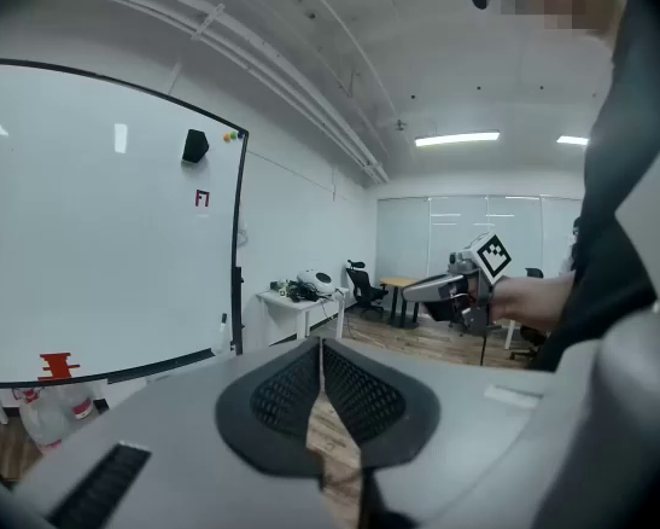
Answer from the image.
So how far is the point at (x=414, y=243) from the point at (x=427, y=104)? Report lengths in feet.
8.3
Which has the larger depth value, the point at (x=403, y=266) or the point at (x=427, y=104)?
point at (x=403, y=266)
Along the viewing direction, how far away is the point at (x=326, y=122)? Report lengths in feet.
6.0
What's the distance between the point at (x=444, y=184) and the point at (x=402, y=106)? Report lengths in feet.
5.4
